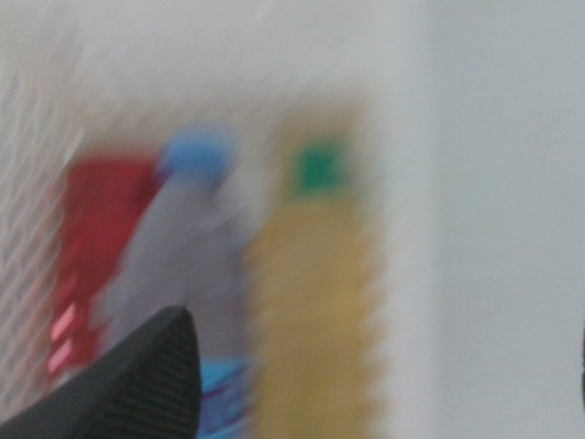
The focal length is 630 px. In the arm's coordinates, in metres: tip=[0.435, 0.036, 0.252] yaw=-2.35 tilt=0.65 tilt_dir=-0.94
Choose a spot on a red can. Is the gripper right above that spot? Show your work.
Red can: at (97, 250)
Spot straight below the gripper: (330, 362)
Gap right in the picture ≈ -0.119 m
Gap up in the picture ≈ 0.058 m
Picture right, in the arm's axes = (cos(yaw), sin(yaw)) = (cos(-2.35), sin(-2.35)) = (-0.703, -0.711)
Picture up, in the arm's axes = (-sin(yaw), cos(yaw)) = (0.711, -0.703)
Move = gap right * picture right + gap up * picture up = -0.119 * (-0.703, -0.711) + 0.058 * (0.711, -0.703) = (0.125, 0.044) m
Goal = tip + move = (0.435, 0.036) + (0.125, 0.044) = (0.560, 0.080) m
Length of the move = sqrt(0.125^2 + 0.044^2) = 0.133 m
Lined up (within 0.02 m)? 0.133 >= 0.02, so no
